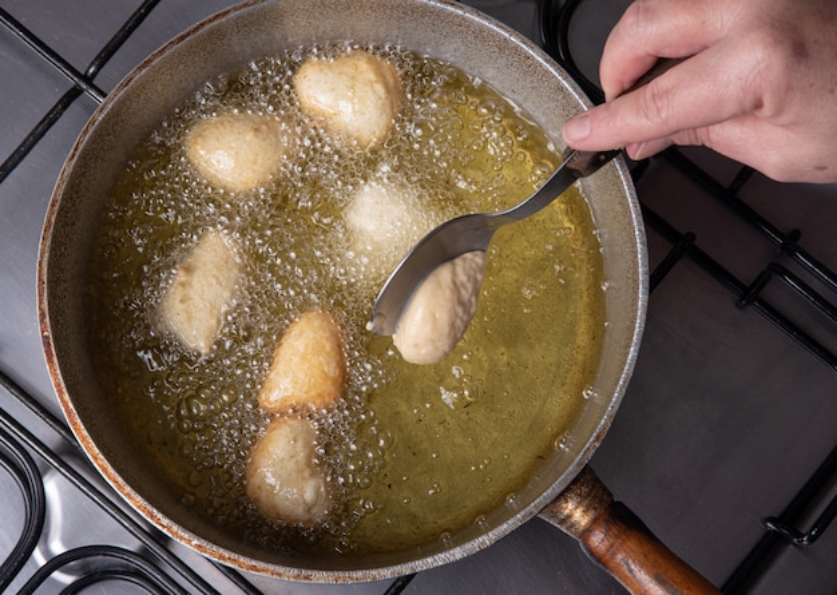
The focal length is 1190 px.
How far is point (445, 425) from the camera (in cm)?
48.4
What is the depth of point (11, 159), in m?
0.507
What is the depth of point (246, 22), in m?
0.475
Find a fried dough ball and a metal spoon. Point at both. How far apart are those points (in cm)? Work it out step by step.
Fried dough ball: at (201, 292), depth ≈ 47.3 cm
Metal spoon: at (482, 227), depth ≈ 48.1 cm
Offset across the image ≈ 11.5 cm
Depth offset = 48.1 − 47.3 = 0.8 cm
Distance = √(offset across the image² + depth offset²) = √(11.5² + 0.8²) = 11.5 cm
